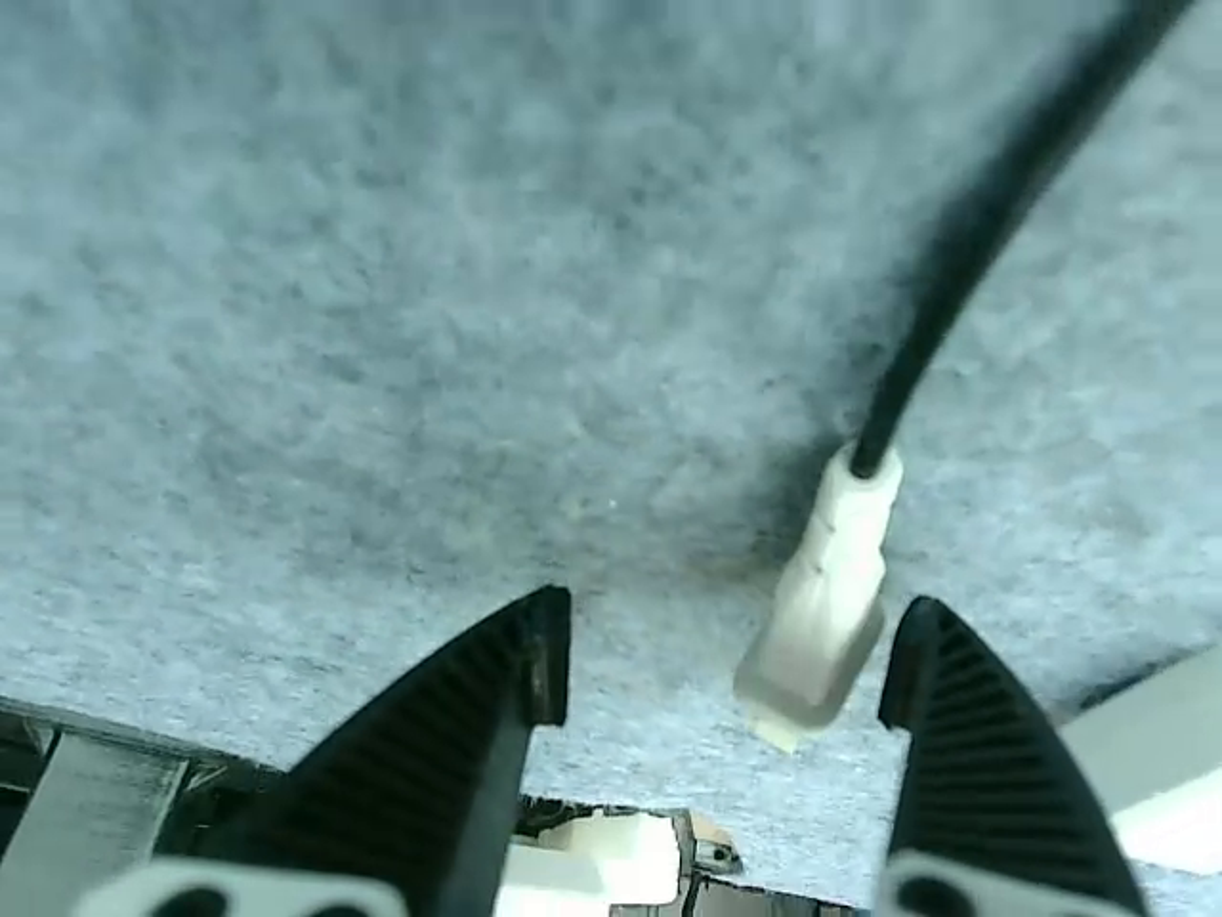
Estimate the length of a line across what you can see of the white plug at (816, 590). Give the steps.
Physical size: about 1.6 cm
Opposite edges: (780, 575), (882, 619)
Size in the image = sqrt((882 - 780)^2 + (619 - 575)^2) = 111 px
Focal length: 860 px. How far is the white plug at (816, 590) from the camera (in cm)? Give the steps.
Distance from the camera = focal length * physical size / size in the image = 860 * 1.6 / 111 = 12.4 cm
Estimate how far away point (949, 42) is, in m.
0.066
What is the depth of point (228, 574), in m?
0.149
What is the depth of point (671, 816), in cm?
24.3
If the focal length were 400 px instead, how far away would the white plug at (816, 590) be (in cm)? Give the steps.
Distance from the camera = focal length * physical size / size in the image = 400 * 1.6 / 111 = 5.8 cm
